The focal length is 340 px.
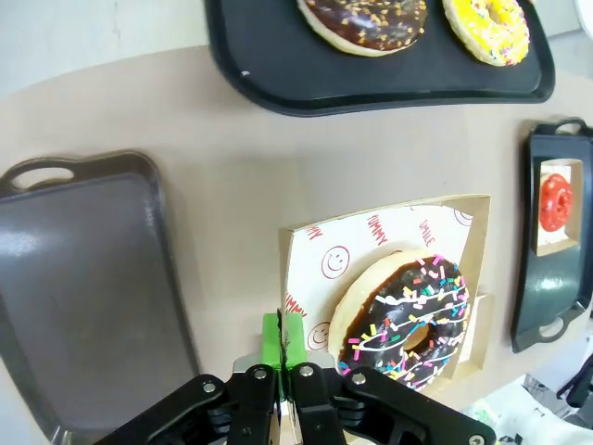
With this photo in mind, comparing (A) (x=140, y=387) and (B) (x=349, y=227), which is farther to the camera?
(A) (x=140, y=387)

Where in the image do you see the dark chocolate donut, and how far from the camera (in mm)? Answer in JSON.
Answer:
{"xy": [367, 20], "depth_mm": 283}

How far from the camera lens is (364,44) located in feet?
0.989

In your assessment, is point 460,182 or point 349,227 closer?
point 349,227

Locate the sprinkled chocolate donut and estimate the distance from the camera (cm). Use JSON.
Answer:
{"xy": [408, 320], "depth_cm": 15.3}

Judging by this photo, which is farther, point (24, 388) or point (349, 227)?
point (24, 388)

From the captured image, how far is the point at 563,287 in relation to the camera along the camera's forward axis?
48.2 cm

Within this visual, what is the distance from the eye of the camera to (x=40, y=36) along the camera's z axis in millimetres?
264

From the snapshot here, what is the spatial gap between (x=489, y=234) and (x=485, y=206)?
31.4 cm

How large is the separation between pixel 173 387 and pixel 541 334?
64.9cm

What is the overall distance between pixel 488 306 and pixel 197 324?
1.400 ft

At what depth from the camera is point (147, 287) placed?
0.343 m

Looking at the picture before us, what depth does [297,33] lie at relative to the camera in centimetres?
32.2

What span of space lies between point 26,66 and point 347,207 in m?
0.419

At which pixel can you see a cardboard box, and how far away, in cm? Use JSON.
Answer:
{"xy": [476, 244], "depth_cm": 18.0}

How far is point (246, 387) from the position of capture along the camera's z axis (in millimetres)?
94

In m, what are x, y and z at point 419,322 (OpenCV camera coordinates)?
(0.064, 0.046, 0.156)

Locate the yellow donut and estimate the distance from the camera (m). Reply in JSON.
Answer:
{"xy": [487, 26], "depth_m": 0.325}

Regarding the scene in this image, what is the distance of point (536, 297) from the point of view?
1.525ft

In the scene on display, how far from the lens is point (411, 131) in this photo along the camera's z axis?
377 millimetres

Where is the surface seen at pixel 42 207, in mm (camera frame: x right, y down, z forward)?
(-276, -25, 302)
